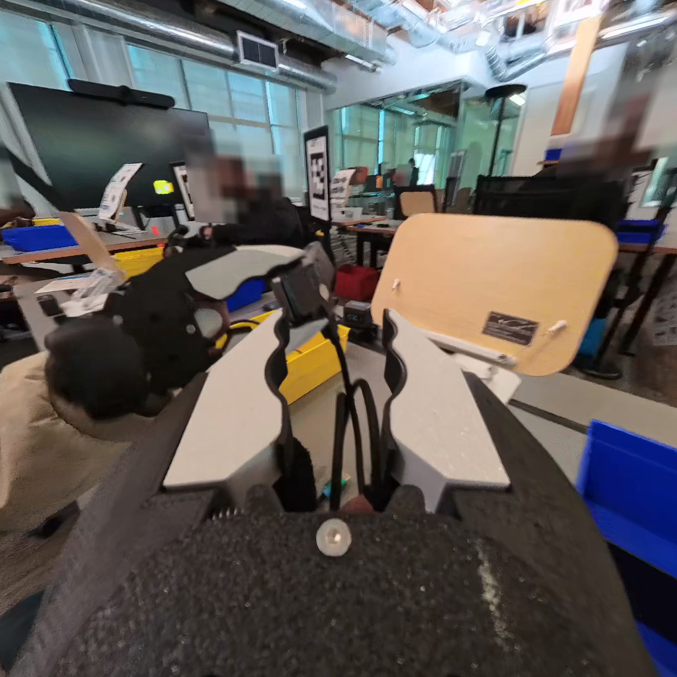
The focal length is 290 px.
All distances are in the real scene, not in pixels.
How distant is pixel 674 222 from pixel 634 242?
3209 mm

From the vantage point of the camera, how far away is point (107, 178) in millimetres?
2954

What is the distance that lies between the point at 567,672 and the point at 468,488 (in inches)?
1.06

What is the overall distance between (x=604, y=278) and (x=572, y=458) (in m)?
0.26

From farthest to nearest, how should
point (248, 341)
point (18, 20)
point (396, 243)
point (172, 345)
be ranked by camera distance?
point (18, 20) → point (396, 243) → point (172, 345) → point (248, 341)

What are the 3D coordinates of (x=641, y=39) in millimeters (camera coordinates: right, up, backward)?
(3579, 3547, -3407)

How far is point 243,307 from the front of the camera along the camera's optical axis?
3.402 feet

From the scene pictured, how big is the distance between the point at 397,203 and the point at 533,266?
284.4cm

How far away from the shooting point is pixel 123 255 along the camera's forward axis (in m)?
1.41

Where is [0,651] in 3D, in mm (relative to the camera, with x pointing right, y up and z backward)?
(-352, -324, -296)

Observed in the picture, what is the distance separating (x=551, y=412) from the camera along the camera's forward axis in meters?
0.51

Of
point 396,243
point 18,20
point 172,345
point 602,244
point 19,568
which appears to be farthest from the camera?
point 18,20

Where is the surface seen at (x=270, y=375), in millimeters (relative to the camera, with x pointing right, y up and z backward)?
(-23, -12, -94)

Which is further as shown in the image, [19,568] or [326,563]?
[19,568]

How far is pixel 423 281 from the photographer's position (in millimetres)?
544

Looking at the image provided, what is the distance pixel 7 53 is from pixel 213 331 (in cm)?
560.8

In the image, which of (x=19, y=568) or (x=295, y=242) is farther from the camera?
(x=295, y=242)

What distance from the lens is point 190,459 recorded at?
0.07m

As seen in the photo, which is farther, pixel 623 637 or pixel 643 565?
pixel 643 565

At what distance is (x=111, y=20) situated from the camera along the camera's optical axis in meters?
3.25

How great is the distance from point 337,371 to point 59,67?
5.52 m

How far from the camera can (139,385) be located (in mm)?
126

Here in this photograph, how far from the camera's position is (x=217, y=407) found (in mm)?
80
